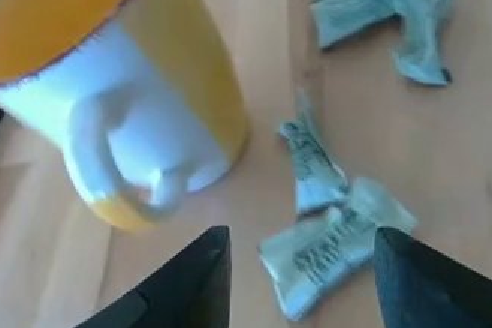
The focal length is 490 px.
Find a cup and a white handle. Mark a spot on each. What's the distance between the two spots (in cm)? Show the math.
Cup: at (94, 54), depth ≈ 14.7 cm
White handle: at (97, 178), depth ≈ 15.0 cm
Gap in the image plane ≈ 3.8 cm
Depth gap = 15.0 - 14.7 = 0.3 cm
Distance = √(gap in the image plane² + depth gap²) = √(3.8² + 0.3²) = 3.8 cm
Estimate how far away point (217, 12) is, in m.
0.303
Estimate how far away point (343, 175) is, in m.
0.195
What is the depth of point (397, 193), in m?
0.191
